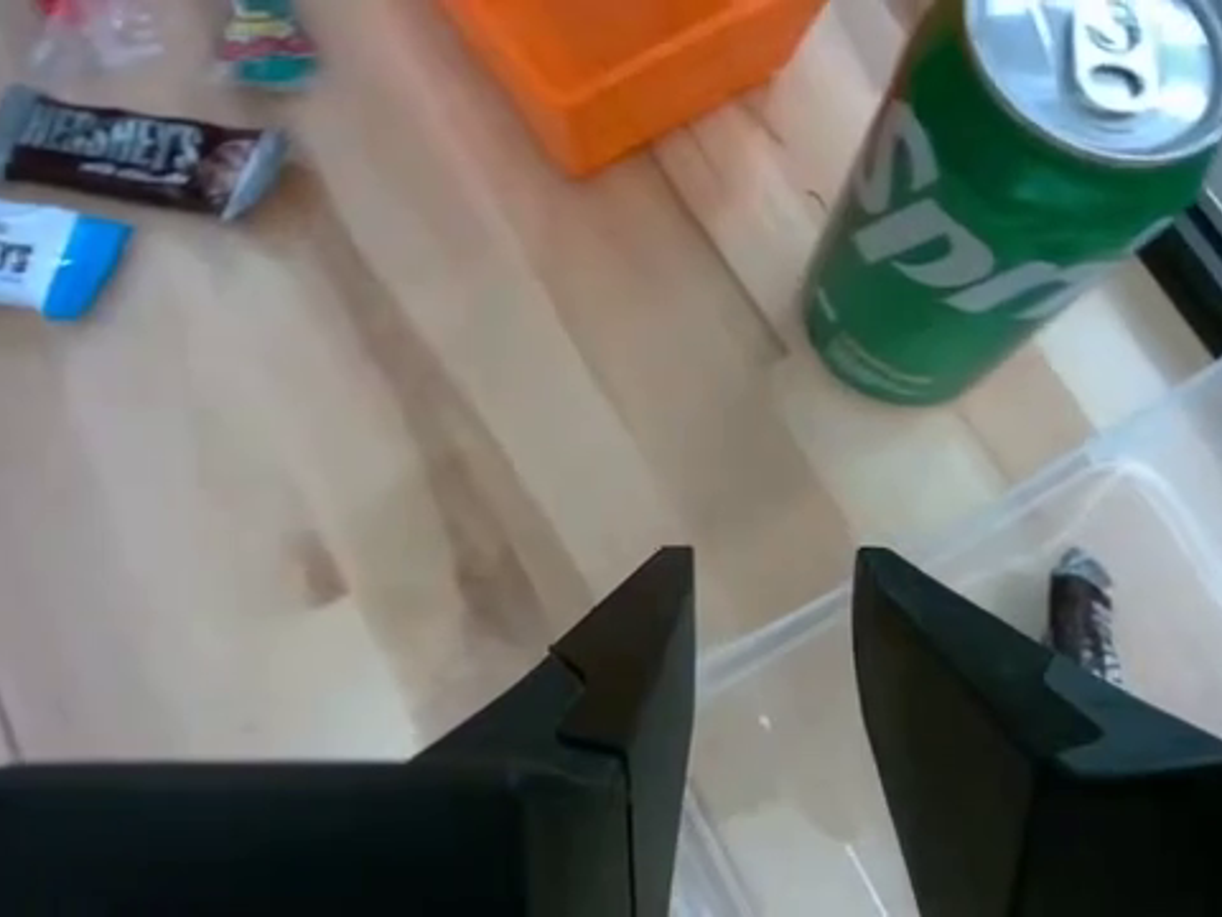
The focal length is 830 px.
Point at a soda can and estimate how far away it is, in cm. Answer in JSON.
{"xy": [1060, 113], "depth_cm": 14.4}
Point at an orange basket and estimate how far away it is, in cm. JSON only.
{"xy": [663, 47], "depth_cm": 21.8}
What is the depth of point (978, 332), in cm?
19.5
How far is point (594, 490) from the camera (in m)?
0.240
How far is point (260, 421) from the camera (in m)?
0.235
